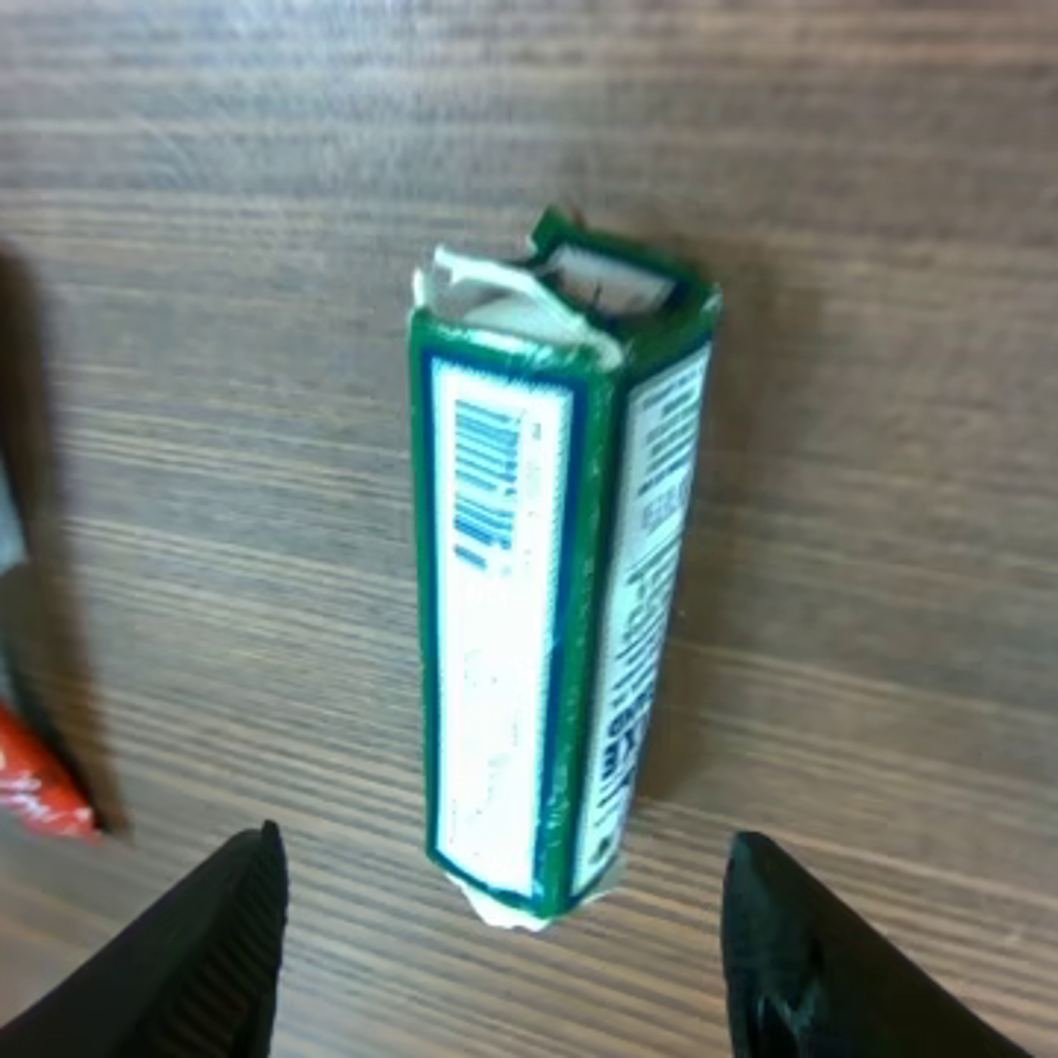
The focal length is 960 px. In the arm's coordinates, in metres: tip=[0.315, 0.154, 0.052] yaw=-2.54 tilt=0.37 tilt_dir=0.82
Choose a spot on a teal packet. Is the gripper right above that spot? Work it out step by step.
Teal packet: at (559, 339)
Where the gripper would land: (595, 679)
Error right in the image ~ -0.005 m
Error up in the image ~ 0.045 m
Image right, in the arm's axes = (cos(yaw), sin(yaw)) = (cos(-2.54), sin(-2.54)) = (-0.824, -0.566)
Image up, in the arm's axes = (-sin(yaw), cos(yaw)) = (0.566, -0.824)
Move = error right * image right + error up * image up = -0.005 * (-0.824, -0.566) + 0.045 * (0.566, -0.824) = (0.030, -0.034) m
Goal = tip + move = (0.315, 0.154) + (0.030, -0.034) = (0.345, 0.120) m
Length of the move = sqrt(0.030**2 + (-0.034)**2) = 0.045 m
Lined up (within 0.02 m)? 0.045 >= 0.02, so no
